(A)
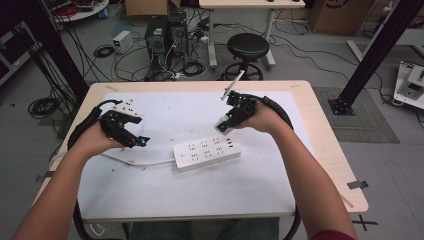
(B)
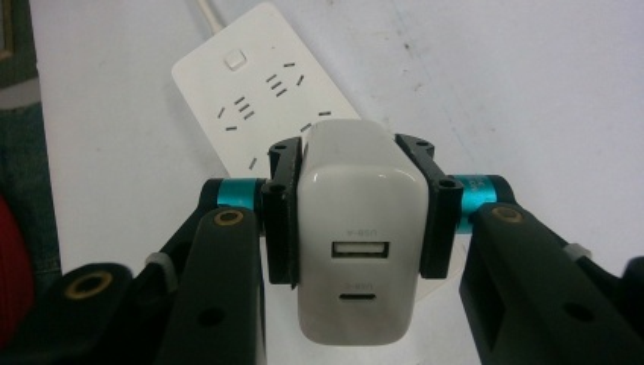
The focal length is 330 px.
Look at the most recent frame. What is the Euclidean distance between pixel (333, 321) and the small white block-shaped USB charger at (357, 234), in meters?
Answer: ~0.028 m
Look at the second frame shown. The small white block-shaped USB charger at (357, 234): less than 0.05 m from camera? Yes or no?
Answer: no
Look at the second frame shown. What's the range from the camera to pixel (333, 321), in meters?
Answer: ~0.094 m
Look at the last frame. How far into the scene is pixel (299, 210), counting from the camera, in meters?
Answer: ~0.084 m
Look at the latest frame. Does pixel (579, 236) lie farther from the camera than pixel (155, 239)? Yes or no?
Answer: no
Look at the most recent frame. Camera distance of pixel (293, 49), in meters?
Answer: ~0.215 m
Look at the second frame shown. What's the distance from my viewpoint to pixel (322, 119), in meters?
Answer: ~0.202 m
